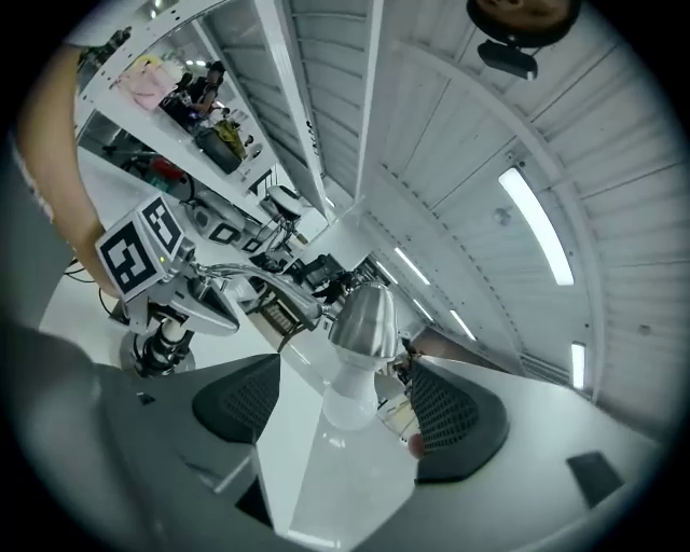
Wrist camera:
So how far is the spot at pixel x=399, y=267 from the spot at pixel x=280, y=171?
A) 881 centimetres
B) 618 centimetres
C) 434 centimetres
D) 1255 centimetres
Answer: C
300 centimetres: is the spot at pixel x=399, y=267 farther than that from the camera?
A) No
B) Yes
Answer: B
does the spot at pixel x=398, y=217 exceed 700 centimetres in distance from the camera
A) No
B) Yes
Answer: A
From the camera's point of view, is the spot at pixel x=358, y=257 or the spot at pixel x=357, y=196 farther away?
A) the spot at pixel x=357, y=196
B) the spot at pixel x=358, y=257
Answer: B
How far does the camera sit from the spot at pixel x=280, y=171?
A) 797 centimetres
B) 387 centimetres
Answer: B
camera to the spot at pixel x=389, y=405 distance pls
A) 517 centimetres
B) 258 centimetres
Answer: B
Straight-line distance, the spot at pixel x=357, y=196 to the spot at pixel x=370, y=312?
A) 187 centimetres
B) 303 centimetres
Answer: A
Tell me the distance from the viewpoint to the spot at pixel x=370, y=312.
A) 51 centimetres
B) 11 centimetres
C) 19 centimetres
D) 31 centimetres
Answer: B
